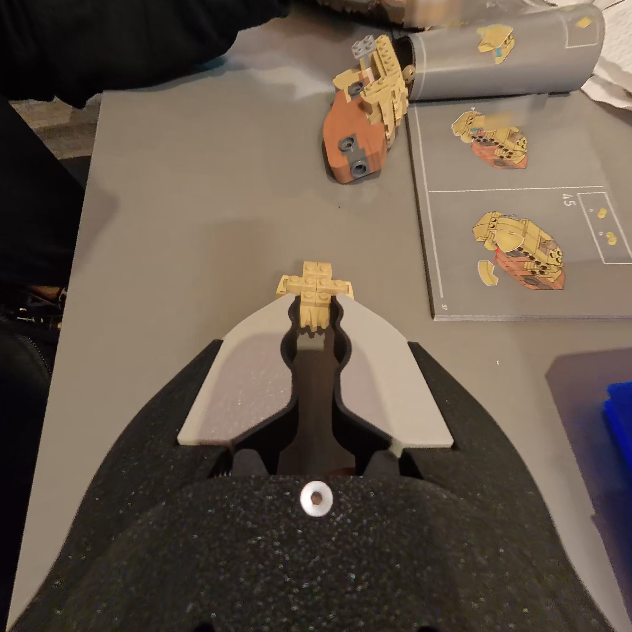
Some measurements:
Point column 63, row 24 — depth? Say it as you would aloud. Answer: Twenty-two centimetres.
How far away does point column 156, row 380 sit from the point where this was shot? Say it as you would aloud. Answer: Sixteen centimetres.
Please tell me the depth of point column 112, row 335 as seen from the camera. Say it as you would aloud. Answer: Seventeen centimetres.
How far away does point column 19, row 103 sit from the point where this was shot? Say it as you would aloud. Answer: One hundred forty-seven centimetres.
